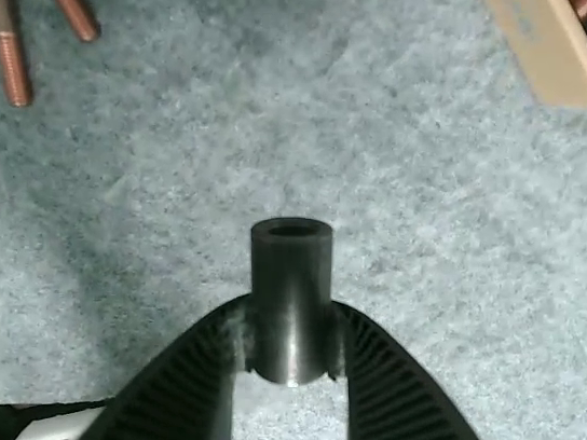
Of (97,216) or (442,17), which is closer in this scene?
(442,17)

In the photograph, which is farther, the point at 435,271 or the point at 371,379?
the point at 435,271

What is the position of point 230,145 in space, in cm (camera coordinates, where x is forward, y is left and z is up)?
(22.4, 2.9, 3.4)

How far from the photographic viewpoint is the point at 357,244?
23.8cm

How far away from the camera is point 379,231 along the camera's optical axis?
0.24m

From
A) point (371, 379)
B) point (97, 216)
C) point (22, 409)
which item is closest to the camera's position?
point (371, 379)

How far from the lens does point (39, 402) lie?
0.26m

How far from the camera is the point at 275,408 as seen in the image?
10.42 inches

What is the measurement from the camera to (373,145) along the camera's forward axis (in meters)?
0.23

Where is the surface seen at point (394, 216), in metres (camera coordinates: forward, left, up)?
(0.235, -0.049, 0.002)

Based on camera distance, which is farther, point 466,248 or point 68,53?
point 466,248

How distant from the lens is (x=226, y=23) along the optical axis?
20.9cm

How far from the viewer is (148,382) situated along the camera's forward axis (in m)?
0.09

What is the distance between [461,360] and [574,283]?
2.80 inches

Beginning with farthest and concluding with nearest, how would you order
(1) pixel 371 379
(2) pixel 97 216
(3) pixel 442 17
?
(2) pixel 97 216 → (3) pixel 442 17 → (1) pixel 371 379

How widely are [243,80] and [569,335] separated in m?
0.21

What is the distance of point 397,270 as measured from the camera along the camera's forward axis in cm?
24.3

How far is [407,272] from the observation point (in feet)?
0.80

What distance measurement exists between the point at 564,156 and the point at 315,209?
0.400ft

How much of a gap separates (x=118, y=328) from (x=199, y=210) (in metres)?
0.07

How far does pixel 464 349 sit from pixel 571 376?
0.07m

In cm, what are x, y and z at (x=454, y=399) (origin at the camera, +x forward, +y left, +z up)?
(26.6, -8.9, -9.9)
